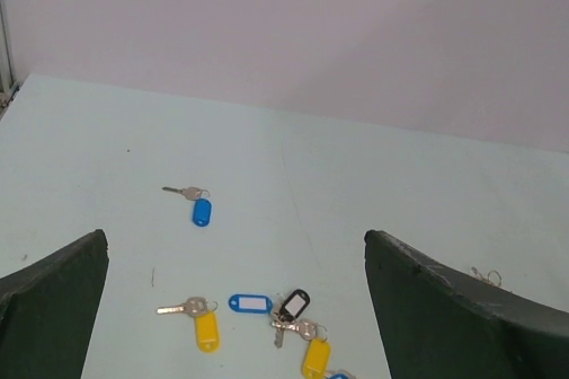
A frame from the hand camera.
With the gripper as reference, the small silver key located at column 194, row 306 sits to the left.
The gap between the jaw tips and the blue-tagged key located at column 241, row 302 is about 35 centimetres.
The small silver key located at column 194, row 306 lies ahead of the gripper tips, along the gripper axis, by 12 centimetres.
To line the gripper up with the yellow tag located at column 314, row 368, it needs to move 8 centimetres right.
The approach depth from the fingertips to the yellow tag located at column 314, row 368 is about 6 centimetres.
